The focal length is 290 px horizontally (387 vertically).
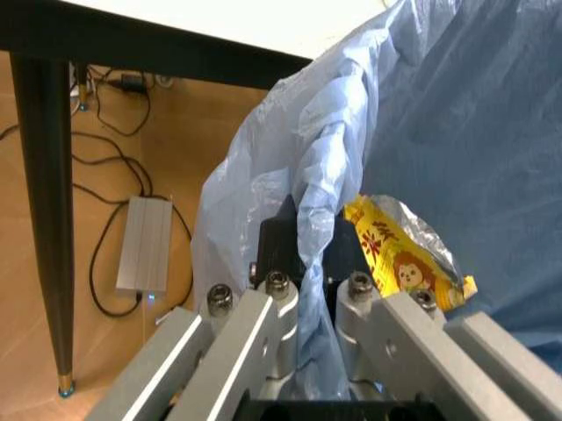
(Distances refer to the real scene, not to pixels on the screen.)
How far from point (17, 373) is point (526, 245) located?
0.990 meters

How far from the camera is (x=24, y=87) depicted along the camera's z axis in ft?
0.960

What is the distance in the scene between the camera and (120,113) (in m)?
1.156

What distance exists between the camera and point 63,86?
0.314 m

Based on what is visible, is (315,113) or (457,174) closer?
(315,113)

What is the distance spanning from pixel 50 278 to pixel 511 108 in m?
0.604

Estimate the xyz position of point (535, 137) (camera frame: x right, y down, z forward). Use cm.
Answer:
(15.1, -3.4, 16.6)

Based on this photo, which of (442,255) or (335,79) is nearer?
(335,79)

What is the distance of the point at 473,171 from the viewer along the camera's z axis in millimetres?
188

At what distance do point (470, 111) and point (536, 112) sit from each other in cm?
3.2

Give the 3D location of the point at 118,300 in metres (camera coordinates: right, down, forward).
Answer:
(-0.484, 0.195, 0.845)

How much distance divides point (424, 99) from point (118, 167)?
1.113 metres

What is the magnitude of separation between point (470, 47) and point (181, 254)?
0.954 m

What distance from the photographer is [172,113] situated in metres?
1.265

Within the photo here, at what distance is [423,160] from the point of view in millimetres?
194

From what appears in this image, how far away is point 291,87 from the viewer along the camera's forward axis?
0.132 m

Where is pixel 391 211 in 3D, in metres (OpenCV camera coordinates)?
(0.081, -0.001, 0.206)

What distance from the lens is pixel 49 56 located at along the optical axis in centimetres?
21.9

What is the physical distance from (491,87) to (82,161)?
1178 millimetres

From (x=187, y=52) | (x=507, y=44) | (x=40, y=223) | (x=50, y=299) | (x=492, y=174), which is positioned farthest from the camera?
(x=50, y=299)

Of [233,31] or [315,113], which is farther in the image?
[233,31]

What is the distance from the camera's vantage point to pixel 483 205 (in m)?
0.194

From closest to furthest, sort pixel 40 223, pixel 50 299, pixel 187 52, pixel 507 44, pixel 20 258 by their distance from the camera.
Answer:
pixel 507 44 → pixel 187 52 → pixel 40 223 → pixel 50 299 → pixel 20 258
